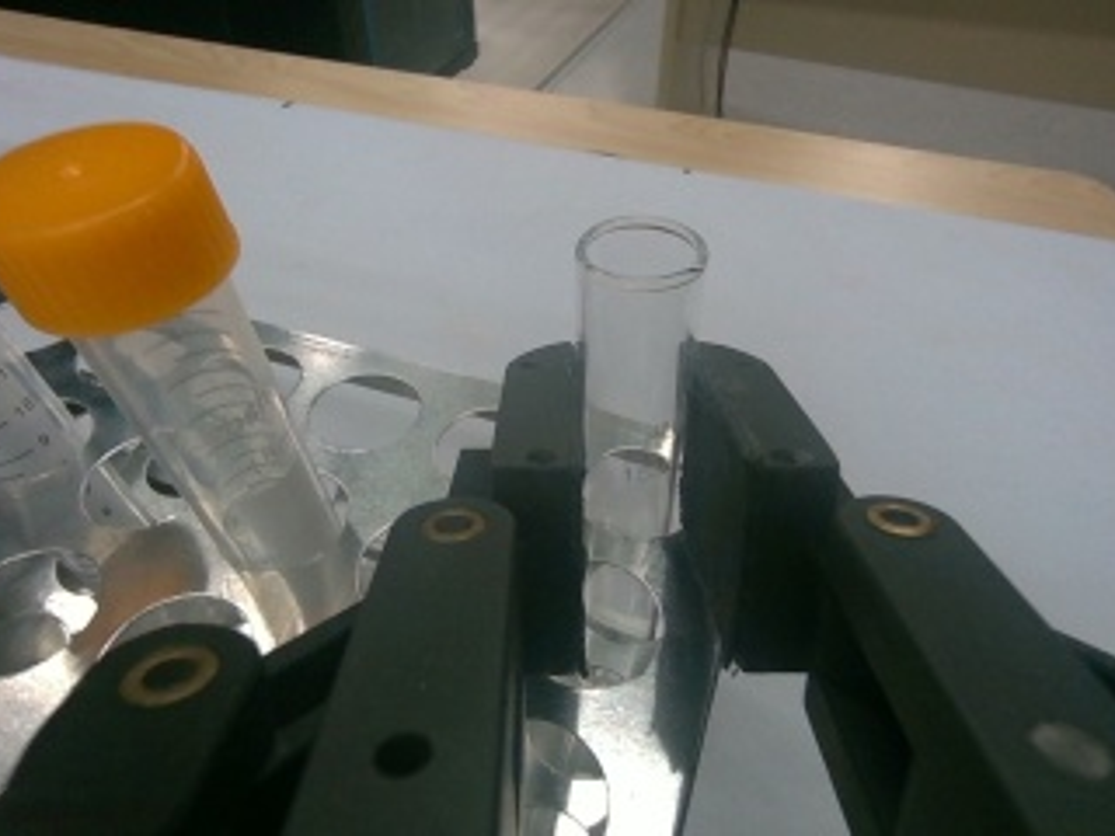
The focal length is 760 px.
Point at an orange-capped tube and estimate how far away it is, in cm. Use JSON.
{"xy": [99, 231], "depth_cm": 6.4}
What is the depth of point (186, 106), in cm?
37.3
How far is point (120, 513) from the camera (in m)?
0.104
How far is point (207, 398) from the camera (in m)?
0.071
